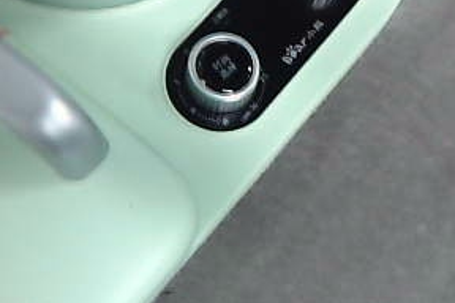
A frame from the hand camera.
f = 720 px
Please check if the knob at (221,68)'s width goes beyond 8 centimeters. Format: JSON
Answer: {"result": false}
Range to the knob at (221,68)? I need it in cm. A rough figure will do. Format: JSON
Answer: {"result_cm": 33}
